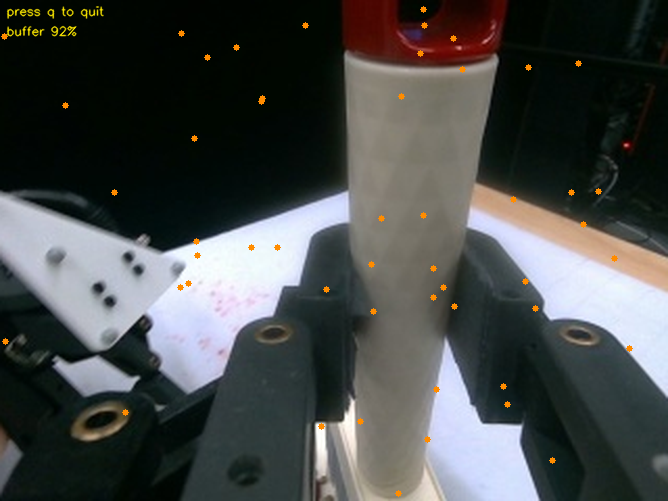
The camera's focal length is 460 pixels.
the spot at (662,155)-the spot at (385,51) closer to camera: the spot at (385,51)
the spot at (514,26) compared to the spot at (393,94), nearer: the spot at (393,94)
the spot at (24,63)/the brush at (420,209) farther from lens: the spot at (24,63)
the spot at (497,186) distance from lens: 146 centimetres
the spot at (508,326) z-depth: 7 centimetres
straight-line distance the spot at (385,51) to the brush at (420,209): 3 centimetres
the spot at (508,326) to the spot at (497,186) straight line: 150 centimetres
